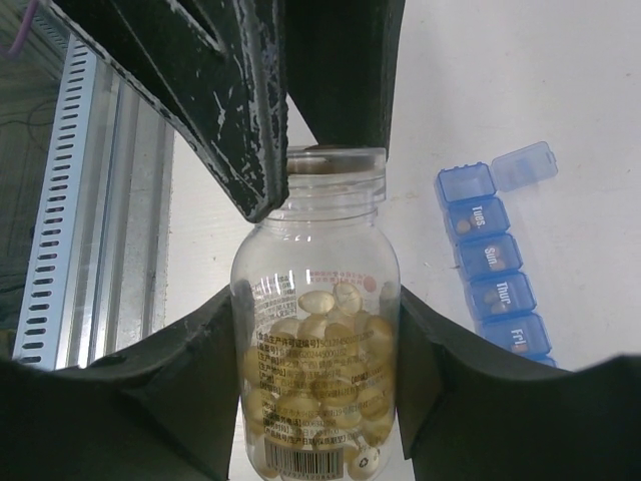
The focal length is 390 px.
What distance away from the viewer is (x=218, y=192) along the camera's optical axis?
1.078 ft

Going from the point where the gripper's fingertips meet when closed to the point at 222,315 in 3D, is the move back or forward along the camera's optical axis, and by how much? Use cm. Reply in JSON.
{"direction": "back", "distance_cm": 4.0}

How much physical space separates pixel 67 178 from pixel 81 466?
1.230 ft

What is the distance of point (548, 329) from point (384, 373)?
0.22 m

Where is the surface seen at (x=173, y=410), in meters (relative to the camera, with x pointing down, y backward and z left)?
(0.032, -0.074, 0.028)

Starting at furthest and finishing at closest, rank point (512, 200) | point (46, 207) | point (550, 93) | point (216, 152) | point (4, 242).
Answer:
1. point (4, 242)
2. point (46, 207)
3. point (550, 93)
4. point (512, 200)
5. point (216, 152)

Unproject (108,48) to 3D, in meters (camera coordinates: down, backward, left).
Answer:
(-0.043, -0.086, 0.047)

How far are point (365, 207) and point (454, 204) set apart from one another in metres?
0.20

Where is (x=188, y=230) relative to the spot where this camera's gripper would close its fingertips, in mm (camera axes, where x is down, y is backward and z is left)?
(-28, -171, 108)

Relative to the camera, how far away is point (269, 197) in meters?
0.09

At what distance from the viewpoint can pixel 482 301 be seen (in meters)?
0.26

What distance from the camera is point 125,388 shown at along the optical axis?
57mm

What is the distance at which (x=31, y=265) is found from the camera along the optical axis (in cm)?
33.2

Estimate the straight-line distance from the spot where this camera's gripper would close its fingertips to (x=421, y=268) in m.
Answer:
0.16

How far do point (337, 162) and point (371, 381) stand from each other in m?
0.06

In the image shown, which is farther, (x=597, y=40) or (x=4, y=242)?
(x=4, y=242)

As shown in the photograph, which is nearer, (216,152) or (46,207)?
(216,152)

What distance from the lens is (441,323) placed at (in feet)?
0.33

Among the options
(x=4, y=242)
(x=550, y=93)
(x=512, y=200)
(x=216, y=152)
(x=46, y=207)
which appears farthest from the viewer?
(x=4, y=242)

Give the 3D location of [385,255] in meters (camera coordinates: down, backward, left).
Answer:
(0.003, -0.109, -0.018)

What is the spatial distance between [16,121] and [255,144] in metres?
1.07

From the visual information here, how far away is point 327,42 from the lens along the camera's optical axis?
0.334 feet

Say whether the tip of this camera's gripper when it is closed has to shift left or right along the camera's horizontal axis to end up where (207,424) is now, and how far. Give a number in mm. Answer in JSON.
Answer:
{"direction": "left", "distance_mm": 26}

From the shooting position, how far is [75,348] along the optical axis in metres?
0.30

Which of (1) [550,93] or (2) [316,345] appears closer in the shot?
(2) [316,345]

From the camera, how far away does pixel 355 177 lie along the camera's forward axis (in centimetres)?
9.8

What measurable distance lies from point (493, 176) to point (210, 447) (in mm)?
269
